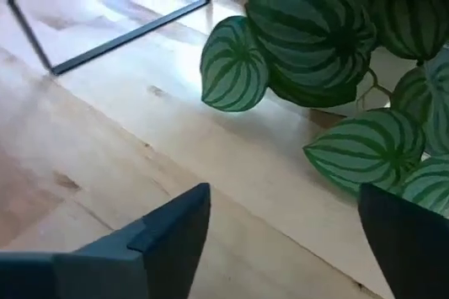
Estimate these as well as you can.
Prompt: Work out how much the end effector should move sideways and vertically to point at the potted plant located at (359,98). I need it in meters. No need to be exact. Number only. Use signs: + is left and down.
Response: (-0.04, -0.03)

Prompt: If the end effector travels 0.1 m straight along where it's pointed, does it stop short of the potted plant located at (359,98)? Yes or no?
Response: No

